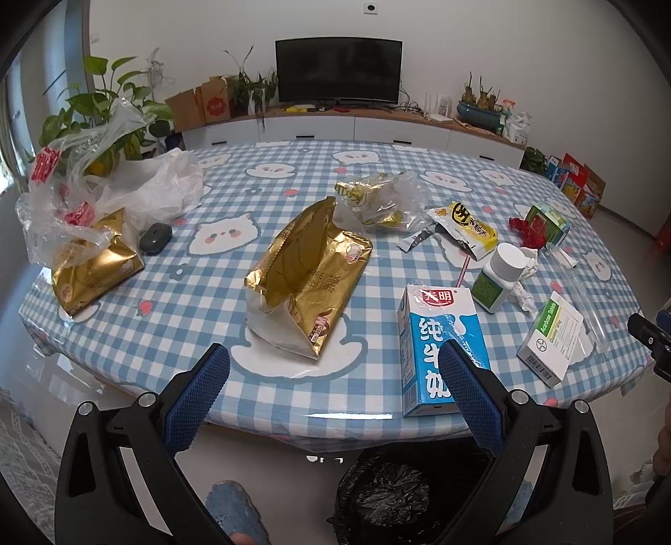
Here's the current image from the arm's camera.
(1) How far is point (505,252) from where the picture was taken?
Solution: Estimated at 21.6 cm.
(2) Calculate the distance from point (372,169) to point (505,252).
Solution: roughly 32.4 cm
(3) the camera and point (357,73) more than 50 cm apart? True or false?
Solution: True.
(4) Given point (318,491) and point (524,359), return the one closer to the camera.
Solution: I'd say point (524,359).
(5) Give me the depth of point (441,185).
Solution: 43.9 cm, roughly.
